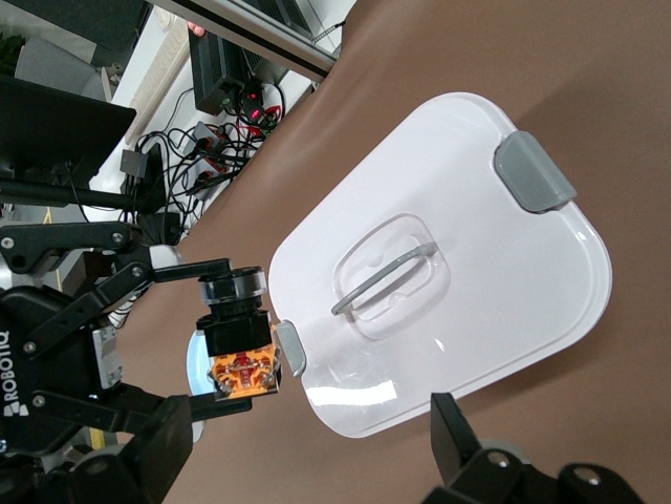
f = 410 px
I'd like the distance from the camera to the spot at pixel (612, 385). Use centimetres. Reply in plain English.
38.9cm or so.
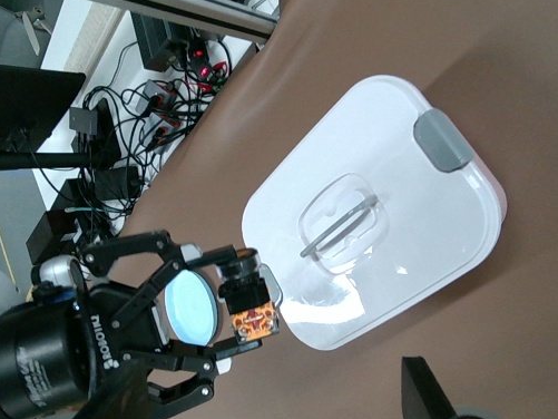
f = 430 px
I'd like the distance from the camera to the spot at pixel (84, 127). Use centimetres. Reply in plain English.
119.1cm or so.
